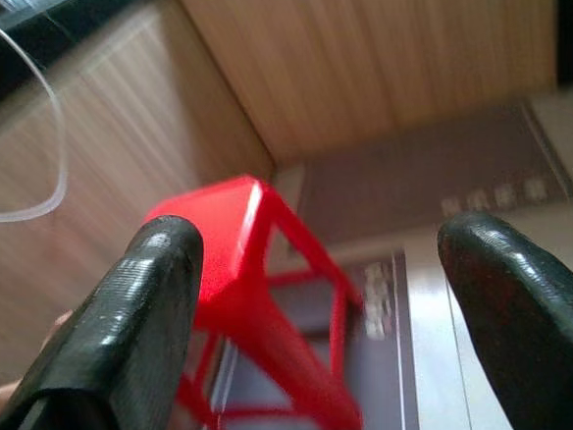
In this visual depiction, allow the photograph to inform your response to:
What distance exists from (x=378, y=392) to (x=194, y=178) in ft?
2.208

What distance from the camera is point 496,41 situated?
1026 millimetres

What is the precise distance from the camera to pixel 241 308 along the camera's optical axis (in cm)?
52.1

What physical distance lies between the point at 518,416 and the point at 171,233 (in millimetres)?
76

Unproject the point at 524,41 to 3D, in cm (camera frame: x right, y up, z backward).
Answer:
(62.8, 45.8, -101.6)

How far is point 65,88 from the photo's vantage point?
76.0 cm

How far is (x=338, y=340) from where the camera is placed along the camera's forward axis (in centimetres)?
80.0

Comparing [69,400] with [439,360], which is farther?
[439,360]

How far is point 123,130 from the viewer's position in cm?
86.5

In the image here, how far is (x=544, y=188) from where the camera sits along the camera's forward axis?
90.4 cm

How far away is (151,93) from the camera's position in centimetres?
95.6

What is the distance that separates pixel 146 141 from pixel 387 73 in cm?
70.1

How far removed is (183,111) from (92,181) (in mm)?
360

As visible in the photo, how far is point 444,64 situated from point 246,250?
0.878 meters

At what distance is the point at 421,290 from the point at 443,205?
0.255 meters

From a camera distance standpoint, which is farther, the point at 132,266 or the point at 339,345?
the point at 339,345

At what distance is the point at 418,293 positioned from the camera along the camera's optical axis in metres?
0.866

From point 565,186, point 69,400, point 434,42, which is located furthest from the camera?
point 434,42

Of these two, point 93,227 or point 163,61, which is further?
point 163,61

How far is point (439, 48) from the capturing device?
3.502 ft

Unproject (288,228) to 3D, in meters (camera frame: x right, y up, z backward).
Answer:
(0.005, -0.023, -0.702)

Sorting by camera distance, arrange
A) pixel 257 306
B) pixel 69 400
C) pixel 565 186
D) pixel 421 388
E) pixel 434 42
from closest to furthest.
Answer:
pixel 69 400 → pixel 257 306 → pixel 421 388 → pixel 565 186 → pixel 434 42

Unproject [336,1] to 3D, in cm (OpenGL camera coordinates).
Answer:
(13.0, 55.9, -102.7)
